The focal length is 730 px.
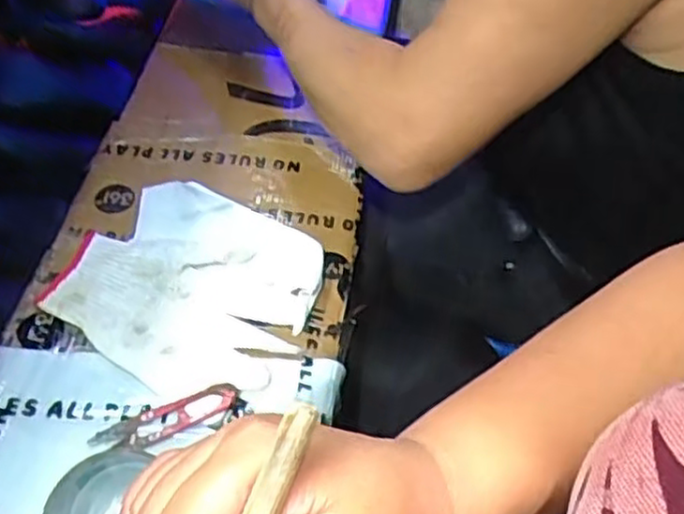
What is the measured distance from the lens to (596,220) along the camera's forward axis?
2.333 ft

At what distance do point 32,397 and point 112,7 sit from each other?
0.626 meters

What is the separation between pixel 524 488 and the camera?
0.901ft

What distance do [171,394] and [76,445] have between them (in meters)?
0.071

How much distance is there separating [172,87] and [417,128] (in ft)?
1.014

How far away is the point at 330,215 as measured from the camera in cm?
65.1

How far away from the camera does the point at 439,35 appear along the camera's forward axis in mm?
515

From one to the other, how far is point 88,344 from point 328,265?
200mm

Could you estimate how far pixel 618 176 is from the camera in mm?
664

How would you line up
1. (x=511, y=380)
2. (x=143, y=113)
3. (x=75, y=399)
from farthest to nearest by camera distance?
(x=143, y=113), (x=75, y=399), (x=511, y=380)

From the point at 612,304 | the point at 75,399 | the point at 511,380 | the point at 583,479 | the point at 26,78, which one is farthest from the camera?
the point at 26,78

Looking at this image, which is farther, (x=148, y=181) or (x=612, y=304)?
(x=148, y=181)

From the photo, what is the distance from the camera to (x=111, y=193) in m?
0.647

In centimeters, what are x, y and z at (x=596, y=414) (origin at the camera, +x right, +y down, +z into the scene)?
(10.1, 6.2, 28.8)

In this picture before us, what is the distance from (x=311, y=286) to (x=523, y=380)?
0.288m

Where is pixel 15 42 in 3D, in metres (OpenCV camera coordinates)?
(-0.451, -0.296, 1.006)

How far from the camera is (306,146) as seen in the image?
69.5cm

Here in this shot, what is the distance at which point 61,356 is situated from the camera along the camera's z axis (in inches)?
21.17

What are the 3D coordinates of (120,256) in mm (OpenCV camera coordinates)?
(-178, 0, 584)

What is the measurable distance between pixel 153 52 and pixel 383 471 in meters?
0.622

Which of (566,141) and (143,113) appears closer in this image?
(566,141)

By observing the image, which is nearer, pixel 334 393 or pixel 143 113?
pixel 334 393

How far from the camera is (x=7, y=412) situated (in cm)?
51.1
